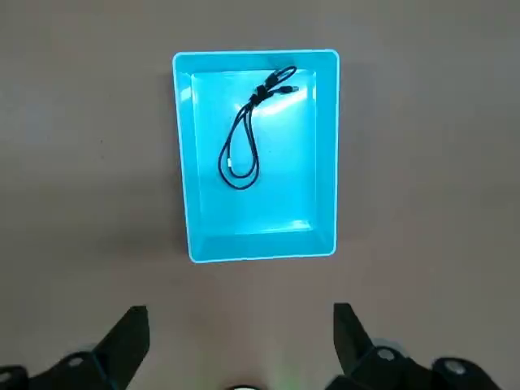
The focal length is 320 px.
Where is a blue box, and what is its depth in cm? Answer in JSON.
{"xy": [284, 217], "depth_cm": 60.4}
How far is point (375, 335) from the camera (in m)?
0.673
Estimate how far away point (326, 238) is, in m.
0.553
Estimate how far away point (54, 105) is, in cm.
53.8
